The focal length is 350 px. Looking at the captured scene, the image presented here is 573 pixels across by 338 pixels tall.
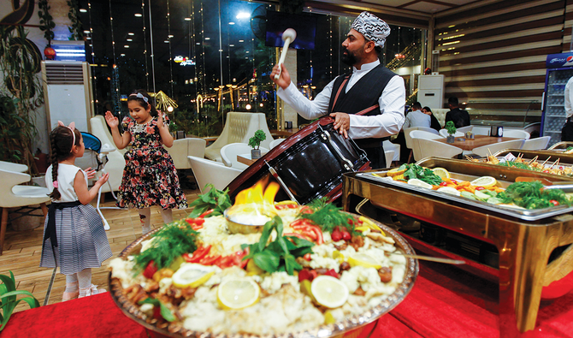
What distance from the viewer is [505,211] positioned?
0.77 metres

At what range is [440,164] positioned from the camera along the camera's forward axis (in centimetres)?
159

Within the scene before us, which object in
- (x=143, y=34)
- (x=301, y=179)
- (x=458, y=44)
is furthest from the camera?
(x=458, y=44)

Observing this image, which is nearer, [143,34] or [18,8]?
[18,8]

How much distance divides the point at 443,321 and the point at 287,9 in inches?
308

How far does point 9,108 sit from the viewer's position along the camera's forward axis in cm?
425

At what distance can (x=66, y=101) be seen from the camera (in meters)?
5.77

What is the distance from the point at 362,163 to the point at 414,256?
2.44ft

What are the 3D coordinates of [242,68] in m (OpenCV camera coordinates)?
(-1.02, -2.33, 8.01)

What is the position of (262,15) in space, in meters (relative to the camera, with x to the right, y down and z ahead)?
(-0.56, -3.50, 7.93)

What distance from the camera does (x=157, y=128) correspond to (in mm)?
2861

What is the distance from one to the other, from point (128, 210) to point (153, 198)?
74.1 inches

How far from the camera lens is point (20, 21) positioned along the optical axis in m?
5.93

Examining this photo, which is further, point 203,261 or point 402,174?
point 402,174

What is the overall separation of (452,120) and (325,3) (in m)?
4.00

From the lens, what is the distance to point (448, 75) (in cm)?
980

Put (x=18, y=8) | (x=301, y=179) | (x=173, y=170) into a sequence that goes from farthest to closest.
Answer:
(x=18, y=8)
(x=173, y=170)
(x=301, y=179)

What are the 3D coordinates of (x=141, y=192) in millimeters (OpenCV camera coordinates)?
(-1182, 195, 2826)

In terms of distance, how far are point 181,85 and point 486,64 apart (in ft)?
24.7

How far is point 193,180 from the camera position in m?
6.06

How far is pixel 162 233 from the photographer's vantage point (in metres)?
0.76

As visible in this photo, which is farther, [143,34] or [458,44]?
[458,44]

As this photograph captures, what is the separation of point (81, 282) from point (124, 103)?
5.45 metres
